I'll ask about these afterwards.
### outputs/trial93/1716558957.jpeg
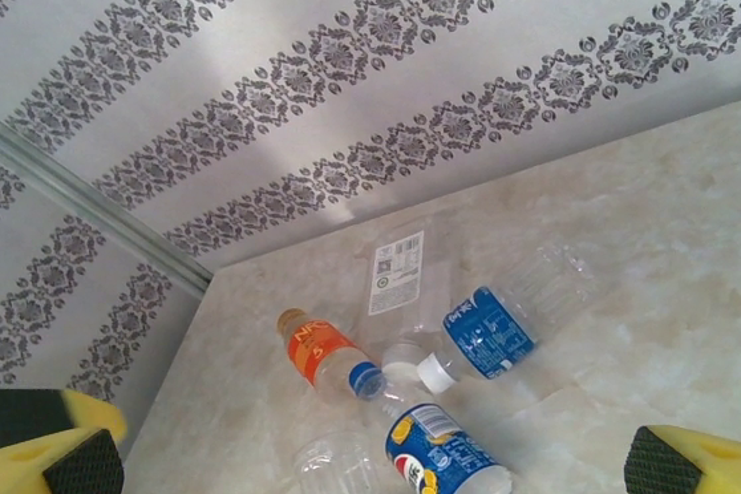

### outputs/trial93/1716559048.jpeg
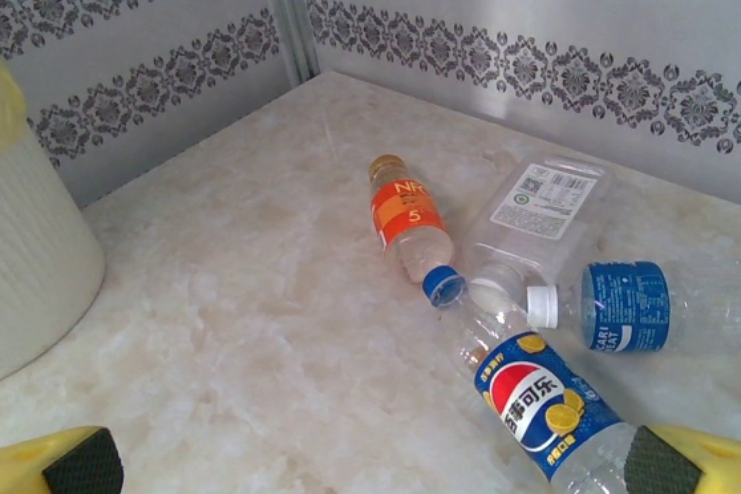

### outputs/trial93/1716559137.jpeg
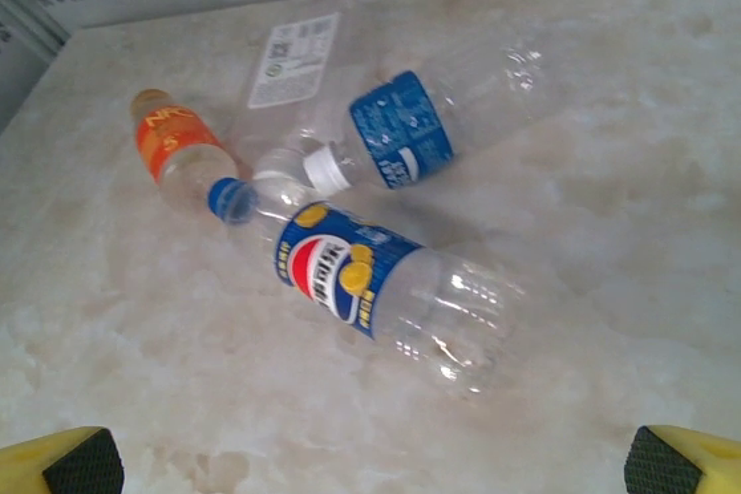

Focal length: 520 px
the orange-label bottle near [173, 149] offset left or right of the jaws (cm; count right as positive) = -14.1
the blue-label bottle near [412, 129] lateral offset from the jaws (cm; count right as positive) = 2.4
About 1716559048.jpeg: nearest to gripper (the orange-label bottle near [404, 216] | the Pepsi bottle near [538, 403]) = Pepsi bottle
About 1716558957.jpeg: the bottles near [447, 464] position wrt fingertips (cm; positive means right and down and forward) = (5.0, 20.3, 18.3)
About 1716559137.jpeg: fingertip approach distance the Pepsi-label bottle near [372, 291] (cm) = 15.5
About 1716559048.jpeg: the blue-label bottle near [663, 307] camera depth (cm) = 33.5
